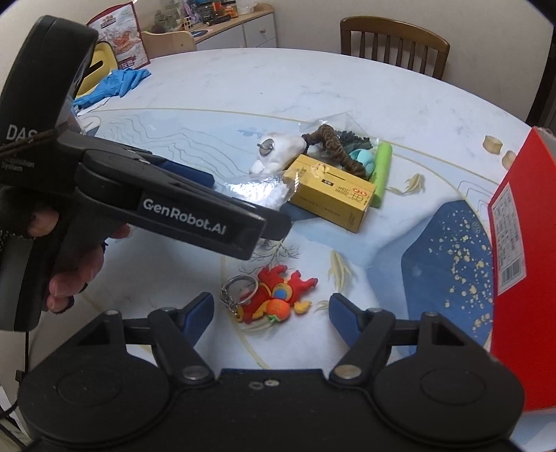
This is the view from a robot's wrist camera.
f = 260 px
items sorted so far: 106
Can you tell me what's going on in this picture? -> A black gripper reaches over a white table toward a small red and orange object, with a yellow box and other small items piled behind it, a red box on the right and a wooden chair in the background.
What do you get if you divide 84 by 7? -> Dividing 84 by 7 gives 12.
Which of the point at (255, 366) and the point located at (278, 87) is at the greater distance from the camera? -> The point located at (278, 87).
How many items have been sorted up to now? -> So far, 106 items have been sorted.
